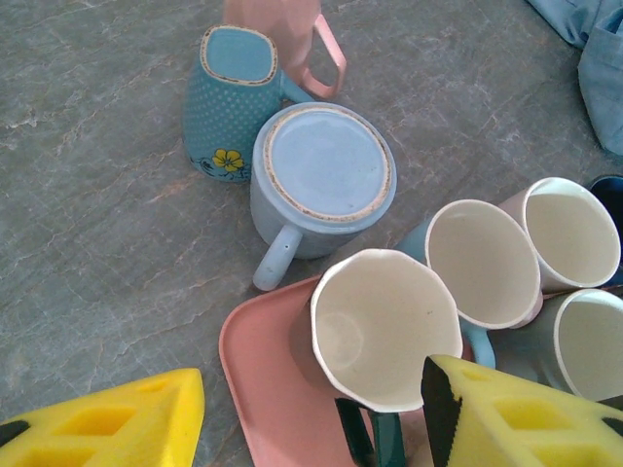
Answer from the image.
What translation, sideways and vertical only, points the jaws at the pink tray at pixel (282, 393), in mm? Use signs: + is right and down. -21, 154
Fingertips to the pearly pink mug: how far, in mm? 269
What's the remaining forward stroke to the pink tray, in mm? 131
